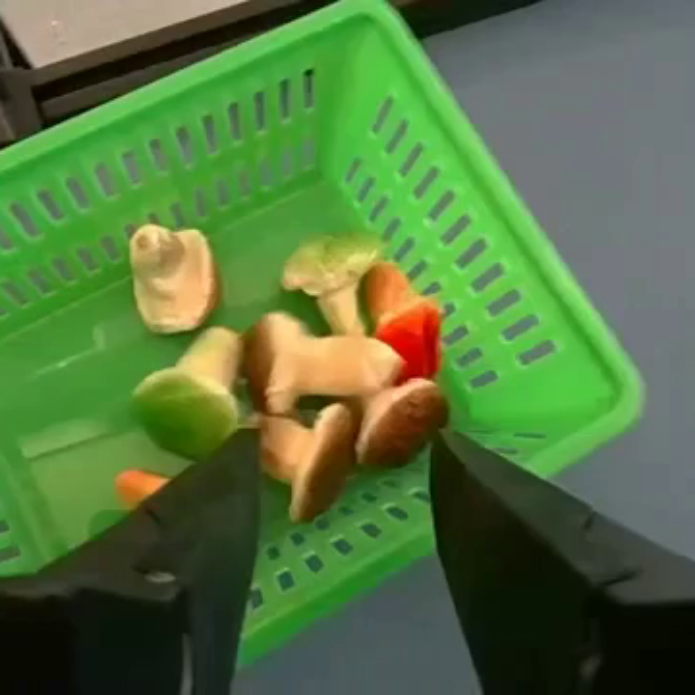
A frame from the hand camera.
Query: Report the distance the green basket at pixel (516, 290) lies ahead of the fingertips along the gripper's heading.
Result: 43 millimetres from the fingertips.
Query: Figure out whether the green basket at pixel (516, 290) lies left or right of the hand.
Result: From what I can see, right.
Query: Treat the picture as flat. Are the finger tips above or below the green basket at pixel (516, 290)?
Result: In the picture, the finger tips are below the green basket at pixel (516, 290).
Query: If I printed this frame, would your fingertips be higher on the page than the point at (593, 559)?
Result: Yes.
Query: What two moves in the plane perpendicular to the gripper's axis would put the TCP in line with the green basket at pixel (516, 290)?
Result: It's 42 millimetres to the right and 20 millimetres up in the gripper's frame.
